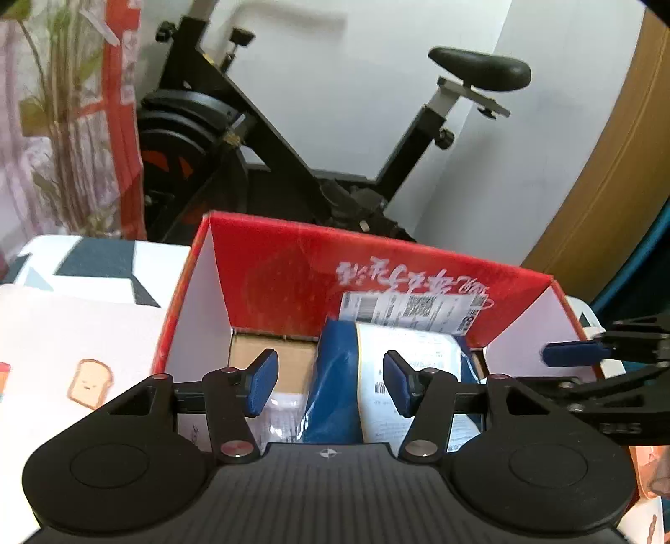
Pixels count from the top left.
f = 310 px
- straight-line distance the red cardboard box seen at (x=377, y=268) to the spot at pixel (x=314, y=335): 8.8cm
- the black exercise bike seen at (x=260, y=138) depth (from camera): 65.9cm
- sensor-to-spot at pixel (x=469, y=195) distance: 88.7cm
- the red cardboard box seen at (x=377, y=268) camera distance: 22.1cm
